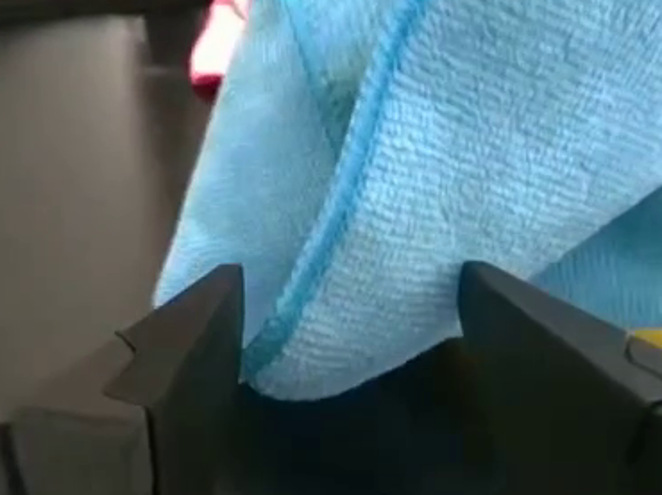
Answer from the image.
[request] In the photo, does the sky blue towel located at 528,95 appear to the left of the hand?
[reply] No.
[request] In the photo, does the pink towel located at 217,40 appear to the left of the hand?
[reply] Yes.
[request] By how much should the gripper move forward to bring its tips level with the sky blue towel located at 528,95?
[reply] Along the gripper's pointing direction, the sky blue towel located at 528,95 lies ahead of the fingertips by 6 millimetres.
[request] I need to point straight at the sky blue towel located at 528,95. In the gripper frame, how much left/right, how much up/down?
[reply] The in-plane displacement from the gripper axis to the sky blue towel located at 528,95 amounts to 31 millimetres right and 35 millimetres up.
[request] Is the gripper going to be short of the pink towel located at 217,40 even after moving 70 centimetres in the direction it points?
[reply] No.
